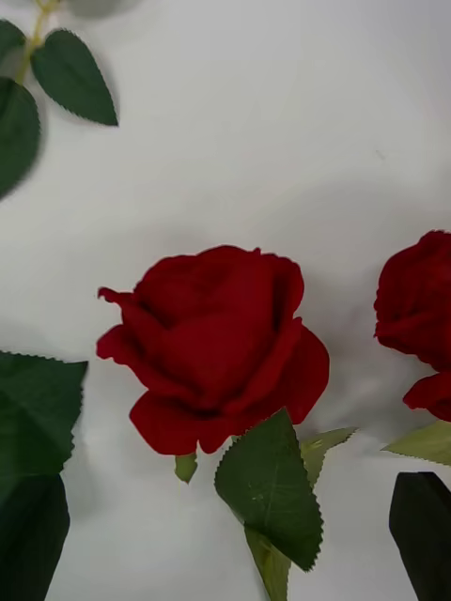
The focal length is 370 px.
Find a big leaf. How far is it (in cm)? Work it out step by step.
Location: (66, 69)
Edges: (47, 38), (97, 121)
Apparent span = sqrt((97 - 47)^2 + (121 - 38)^2) = 97 px
Real span ≈ 5.0 cm
Depth = focal length * real span / apparent span = 370 * 5.0 / 97 = 19.1 cm
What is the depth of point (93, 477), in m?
0.193
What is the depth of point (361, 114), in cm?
18.7
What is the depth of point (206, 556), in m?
0.187
